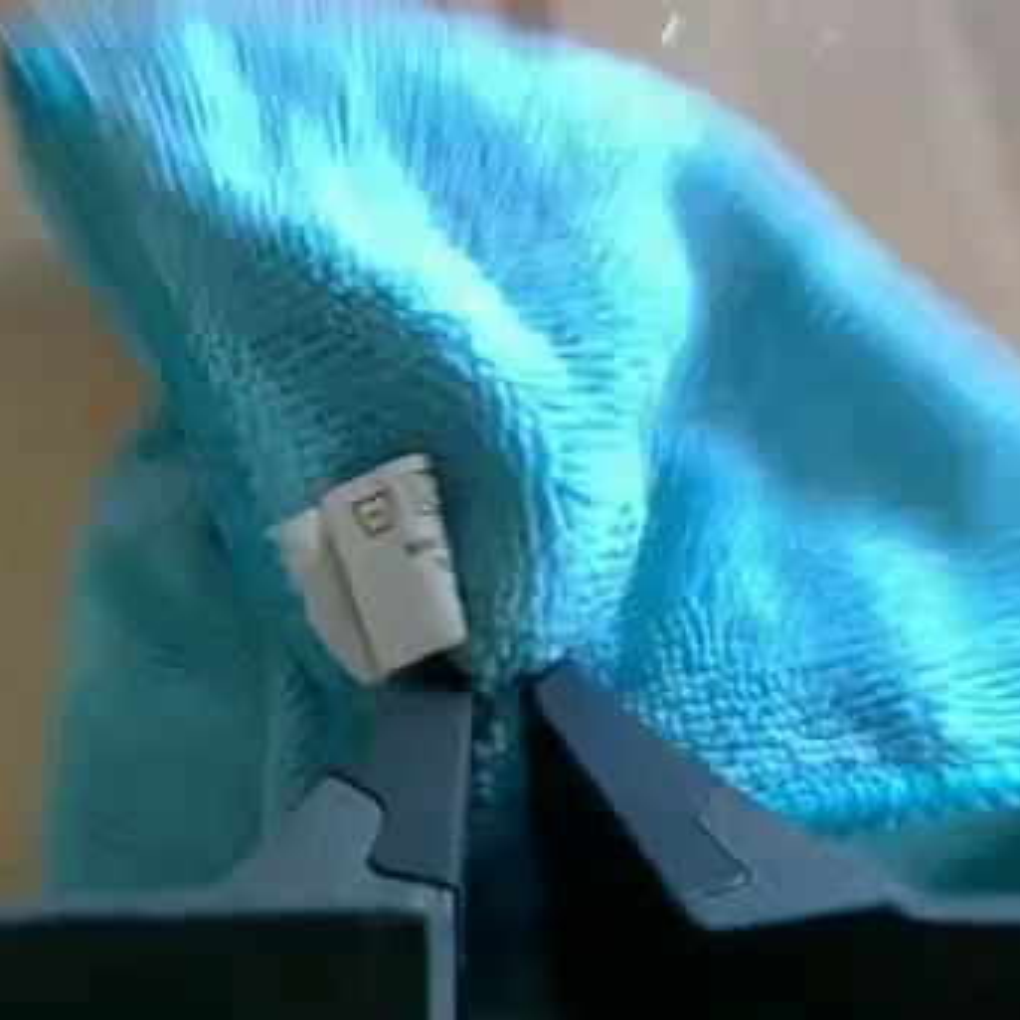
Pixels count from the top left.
Compute the norm of the vector from the cloth at [496, 645] to the white label tag at [386, 568]. (Unit: cm)
1.4
What's the white label tag at [386, 568]'s width in cm?
1.6
